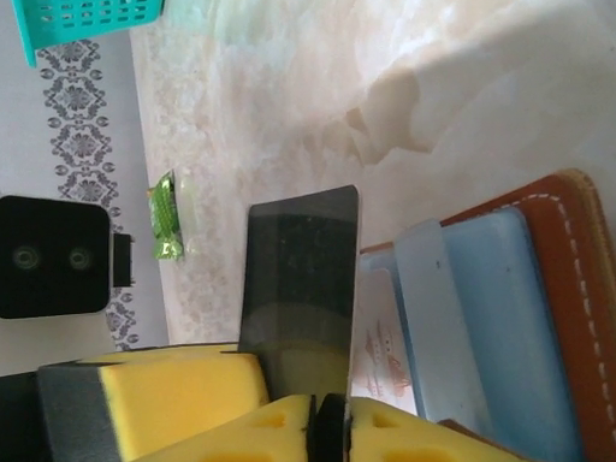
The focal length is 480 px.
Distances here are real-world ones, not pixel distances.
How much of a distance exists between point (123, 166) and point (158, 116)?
0.186m

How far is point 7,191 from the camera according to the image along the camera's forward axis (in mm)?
595

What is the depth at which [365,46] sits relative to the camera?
6.01 inches

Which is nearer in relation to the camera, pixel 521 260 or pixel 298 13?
pixel 521 260

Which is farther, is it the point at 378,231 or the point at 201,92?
the point at 201,92

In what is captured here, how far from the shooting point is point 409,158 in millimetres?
140

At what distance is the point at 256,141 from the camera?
0.250m

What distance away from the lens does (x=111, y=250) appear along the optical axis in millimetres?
189

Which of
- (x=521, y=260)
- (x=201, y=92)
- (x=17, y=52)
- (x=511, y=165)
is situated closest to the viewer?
(x=521, y=260)

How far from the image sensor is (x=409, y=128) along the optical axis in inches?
5.43

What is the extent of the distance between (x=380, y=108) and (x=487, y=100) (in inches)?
1.73

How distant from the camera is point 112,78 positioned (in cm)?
63.8

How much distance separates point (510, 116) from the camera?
0.106 m

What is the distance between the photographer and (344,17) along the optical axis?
0.529 feet

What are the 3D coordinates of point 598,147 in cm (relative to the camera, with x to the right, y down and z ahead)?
(5.6, -1.6, 8.8)

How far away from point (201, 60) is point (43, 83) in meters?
0.386

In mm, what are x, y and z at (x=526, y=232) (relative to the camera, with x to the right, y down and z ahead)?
(39, 0, 82)

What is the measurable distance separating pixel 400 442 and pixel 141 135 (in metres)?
0.654

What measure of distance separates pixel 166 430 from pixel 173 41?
352 mm

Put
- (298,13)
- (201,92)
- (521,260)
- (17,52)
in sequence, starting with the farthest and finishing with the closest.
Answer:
1. (17,52)
2. (201,92)
3. (298,13)
4. (521,260)

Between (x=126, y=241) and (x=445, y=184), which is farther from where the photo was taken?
(x=126, y=241)

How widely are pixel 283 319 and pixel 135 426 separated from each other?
0.136 ft

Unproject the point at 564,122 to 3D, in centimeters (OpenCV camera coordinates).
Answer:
(5.2, -2.2, 9.4)
